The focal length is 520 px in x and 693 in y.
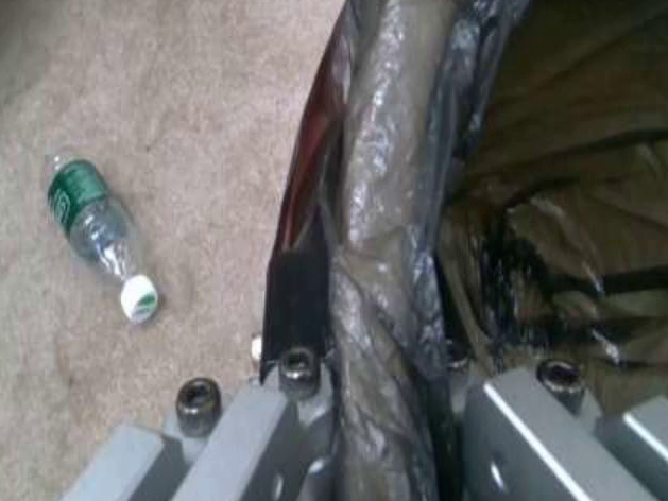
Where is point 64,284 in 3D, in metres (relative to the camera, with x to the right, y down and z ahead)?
(-0.299, 0.029, 0.561)

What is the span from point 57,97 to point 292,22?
1.090 ft

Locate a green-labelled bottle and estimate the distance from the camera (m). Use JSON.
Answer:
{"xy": [91, 225], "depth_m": 0.525}

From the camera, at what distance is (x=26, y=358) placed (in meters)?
0.526

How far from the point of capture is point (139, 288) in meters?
0.507

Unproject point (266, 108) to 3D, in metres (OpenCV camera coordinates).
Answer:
(-0.084, -0.131, 0.634)

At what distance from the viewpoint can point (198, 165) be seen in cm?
61.1

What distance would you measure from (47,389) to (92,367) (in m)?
0.048

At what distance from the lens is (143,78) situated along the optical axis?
0.685m

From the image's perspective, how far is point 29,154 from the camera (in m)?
0.646

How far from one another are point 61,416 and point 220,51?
0.396 metres

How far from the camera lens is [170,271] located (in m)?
0.555

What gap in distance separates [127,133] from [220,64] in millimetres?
138

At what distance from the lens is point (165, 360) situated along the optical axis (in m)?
0.514

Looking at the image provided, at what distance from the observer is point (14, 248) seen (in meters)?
0.586
